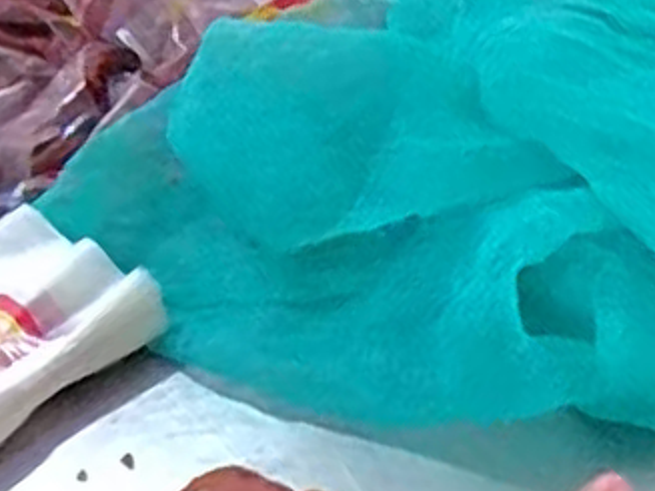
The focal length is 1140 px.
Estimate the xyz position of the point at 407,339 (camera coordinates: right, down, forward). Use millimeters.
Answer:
(46, 53, 661)

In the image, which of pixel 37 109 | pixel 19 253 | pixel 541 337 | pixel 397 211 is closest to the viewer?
pixel 541 337

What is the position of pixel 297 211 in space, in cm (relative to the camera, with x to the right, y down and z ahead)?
(-1.9, -2.2, 72.6)

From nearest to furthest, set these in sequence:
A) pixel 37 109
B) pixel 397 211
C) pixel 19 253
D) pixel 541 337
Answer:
pixel 541 337
pixel 397 211
pixel 19 253
pixel 37 109

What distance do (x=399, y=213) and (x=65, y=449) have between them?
242mm

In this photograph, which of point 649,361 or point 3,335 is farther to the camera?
point 3,335

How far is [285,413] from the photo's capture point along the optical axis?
690mm

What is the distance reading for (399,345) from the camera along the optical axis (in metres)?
0.66

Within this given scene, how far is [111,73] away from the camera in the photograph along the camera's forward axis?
896 mm

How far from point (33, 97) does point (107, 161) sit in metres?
0.14

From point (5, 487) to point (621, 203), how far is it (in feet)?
1.32

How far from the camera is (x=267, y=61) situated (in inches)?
30.86

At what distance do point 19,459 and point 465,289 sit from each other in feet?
0.90

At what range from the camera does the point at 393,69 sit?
0.78 m

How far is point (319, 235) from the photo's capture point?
714 mm

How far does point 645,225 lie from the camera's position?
701 millimetres

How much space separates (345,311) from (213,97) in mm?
182

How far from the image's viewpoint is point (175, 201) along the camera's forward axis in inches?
30.82

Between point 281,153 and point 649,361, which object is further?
point 281,153

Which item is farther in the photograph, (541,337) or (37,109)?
(37,109)

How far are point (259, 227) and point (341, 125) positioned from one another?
0.09 meters

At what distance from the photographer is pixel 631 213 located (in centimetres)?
70.5

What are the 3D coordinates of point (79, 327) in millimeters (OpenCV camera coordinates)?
(-156, 51, 729)
